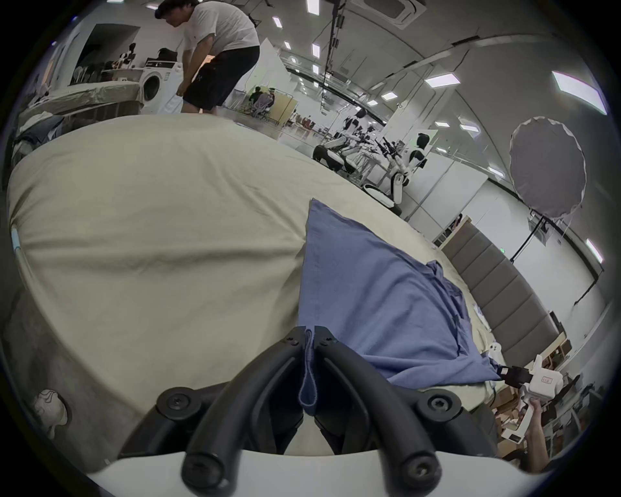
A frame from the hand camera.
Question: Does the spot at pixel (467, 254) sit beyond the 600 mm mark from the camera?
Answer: yes

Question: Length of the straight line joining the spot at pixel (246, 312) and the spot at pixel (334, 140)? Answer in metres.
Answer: approximately 4.119 m

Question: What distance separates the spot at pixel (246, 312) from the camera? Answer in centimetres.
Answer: approximately 15.9 cm

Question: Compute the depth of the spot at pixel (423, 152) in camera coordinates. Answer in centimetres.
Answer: approximately 210.9 cm

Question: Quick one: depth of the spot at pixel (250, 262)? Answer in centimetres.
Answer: approximately 20.6 cm

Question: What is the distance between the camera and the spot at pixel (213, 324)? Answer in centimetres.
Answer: approximately 13.3 cm

